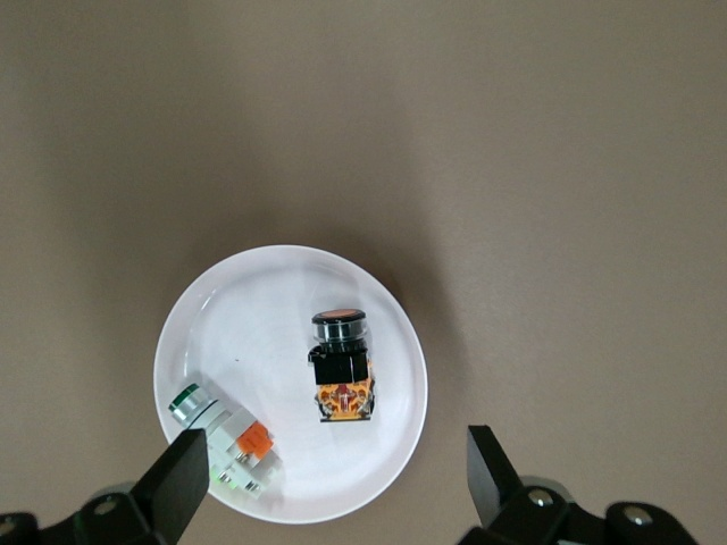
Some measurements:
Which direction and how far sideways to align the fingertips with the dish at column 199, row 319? 10.4 centimetres to the left
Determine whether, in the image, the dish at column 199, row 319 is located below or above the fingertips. above
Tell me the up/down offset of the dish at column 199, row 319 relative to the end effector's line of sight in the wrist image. 1.1 centimetres up
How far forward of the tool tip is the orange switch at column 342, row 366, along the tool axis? 10.9 centimetres
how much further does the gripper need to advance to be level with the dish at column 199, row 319 14.5 centimetres
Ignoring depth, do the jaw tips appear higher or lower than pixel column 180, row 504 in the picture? higher
